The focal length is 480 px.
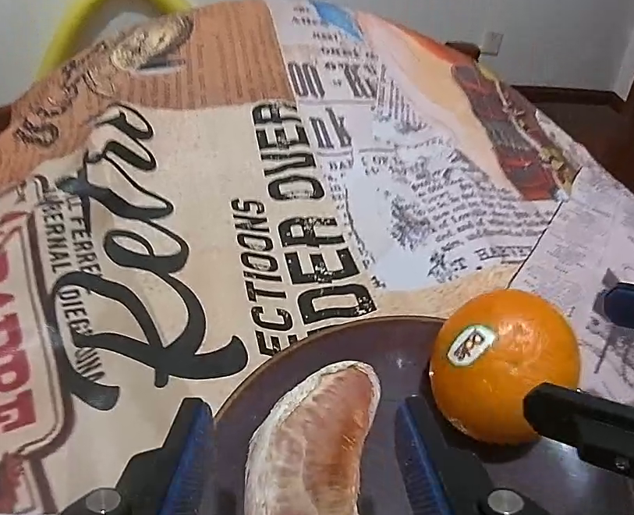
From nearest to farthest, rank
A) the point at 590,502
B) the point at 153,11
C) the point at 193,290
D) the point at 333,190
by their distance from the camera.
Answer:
the point at 590,502
the point at 193,290
the point at 333,190
the point at 153,11

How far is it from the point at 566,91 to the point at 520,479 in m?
2.128

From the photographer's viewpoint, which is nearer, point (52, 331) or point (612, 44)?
point (52, 331)

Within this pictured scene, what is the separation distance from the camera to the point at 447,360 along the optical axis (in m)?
0.186

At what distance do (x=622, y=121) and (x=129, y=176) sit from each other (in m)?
2.294

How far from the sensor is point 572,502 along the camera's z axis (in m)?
0.174

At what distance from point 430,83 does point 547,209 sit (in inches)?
8.21

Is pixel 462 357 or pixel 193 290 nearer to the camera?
pixel 462 357

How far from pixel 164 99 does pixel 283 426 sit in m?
0.324

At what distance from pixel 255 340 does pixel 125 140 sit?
20.7cm

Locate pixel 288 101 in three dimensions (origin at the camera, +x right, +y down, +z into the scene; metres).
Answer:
(-0.025, -0.139, 0.413)

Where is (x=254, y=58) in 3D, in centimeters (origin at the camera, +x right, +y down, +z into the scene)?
(-6.0, -19.6, 44.0)

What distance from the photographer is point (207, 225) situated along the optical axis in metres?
0.305

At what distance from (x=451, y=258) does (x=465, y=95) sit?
25.8 centimetres

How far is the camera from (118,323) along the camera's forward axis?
23.3 centimetres

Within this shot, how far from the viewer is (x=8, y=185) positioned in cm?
37.8

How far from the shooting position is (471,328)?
7.26 inches

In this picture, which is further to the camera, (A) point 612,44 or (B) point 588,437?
(A) point 612,44

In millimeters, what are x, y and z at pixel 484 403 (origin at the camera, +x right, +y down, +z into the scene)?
(66, 56, 172)

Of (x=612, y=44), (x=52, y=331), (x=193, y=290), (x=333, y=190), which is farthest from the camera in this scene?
(x=612, y=44)

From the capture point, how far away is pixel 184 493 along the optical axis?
0.274 feet

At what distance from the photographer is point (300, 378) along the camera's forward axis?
0.668 ft

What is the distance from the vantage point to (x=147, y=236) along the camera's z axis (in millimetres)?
298
